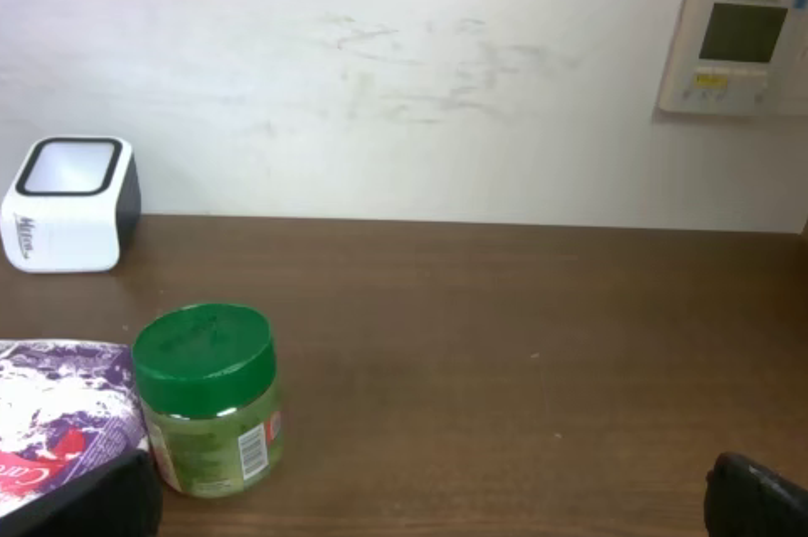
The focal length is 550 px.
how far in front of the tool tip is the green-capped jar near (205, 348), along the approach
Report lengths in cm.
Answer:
Approximately 15.5 centimetres.
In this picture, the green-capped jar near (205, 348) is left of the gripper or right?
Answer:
Left, I think.
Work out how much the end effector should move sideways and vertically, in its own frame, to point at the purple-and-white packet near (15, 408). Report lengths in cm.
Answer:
It's 19.1 centimetres to the left and 8.6 centimetres down in the gripper's frame.
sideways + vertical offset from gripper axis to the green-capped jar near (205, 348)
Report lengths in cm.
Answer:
To center the green-capped jar near (205, 348) on the tool axis, the gripper moves 10.9 centimetres to the left and 6.9 centimetres down.
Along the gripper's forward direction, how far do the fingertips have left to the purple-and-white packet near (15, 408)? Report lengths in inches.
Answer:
5.1 inches.
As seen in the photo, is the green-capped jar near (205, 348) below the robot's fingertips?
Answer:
No.
